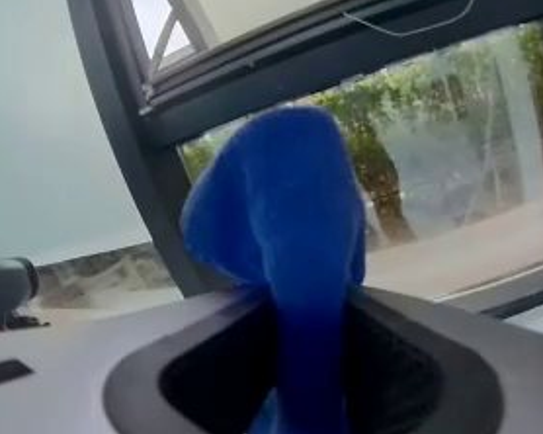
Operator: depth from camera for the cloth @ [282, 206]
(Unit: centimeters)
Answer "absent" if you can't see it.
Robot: 9.8 cm.
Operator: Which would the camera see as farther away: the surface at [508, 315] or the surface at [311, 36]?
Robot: The surface at [508, 315].
